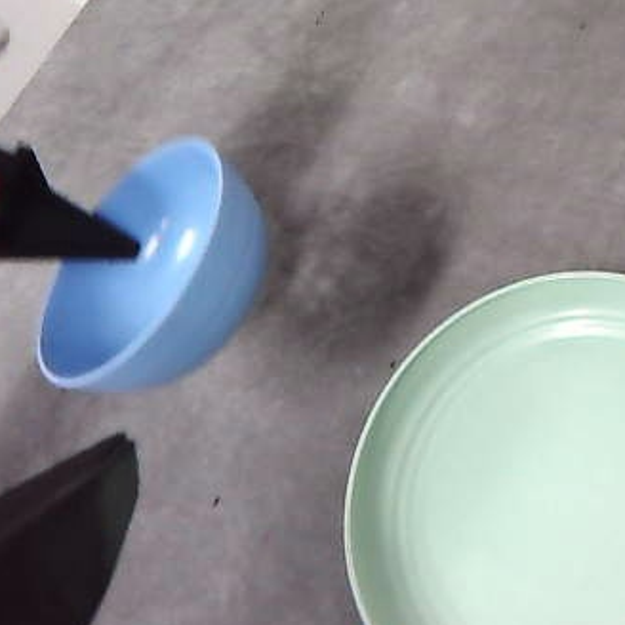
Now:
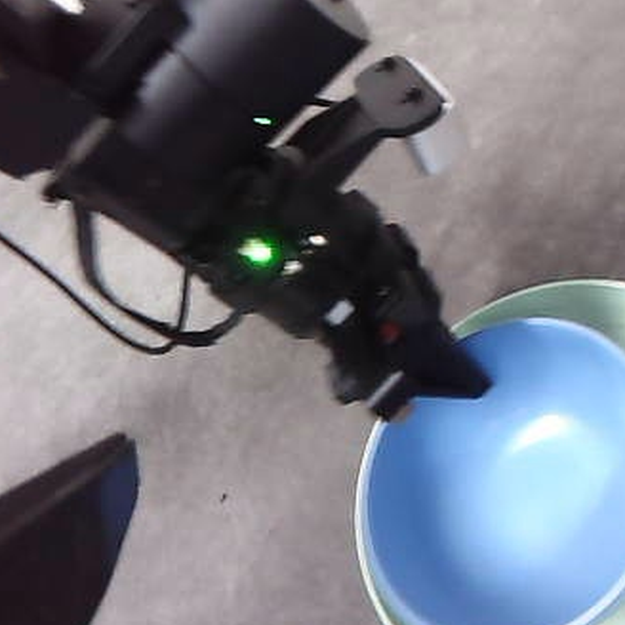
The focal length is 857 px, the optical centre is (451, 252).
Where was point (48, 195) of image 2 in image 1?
moved
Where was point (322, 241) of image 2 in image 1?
moved
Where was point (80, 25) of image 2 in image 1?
moved
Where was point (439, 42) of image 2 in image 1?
[430, 9]
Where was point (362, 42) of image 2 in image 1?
moved
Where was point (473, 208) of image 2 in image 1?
[467, 190]
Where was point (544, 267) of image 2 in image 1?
[540, 254]
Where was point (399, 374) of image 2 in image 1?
moved
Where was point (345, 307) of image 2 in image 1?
moved
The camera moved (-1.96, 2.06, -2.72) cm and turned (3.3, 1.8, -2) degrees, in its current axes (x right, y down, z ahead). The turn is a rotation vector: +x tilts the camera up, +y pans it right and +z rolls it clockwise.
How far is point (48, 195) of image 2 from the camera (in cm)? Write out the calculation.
Same point in image 1: it moved, so can't triangulate
Estimated depth: about 29.9 cm
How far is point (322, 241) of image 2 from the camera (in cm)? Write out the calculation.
Same point in image 1: it moved, so can't triangulate
Estimated depth: about 32.5 cm
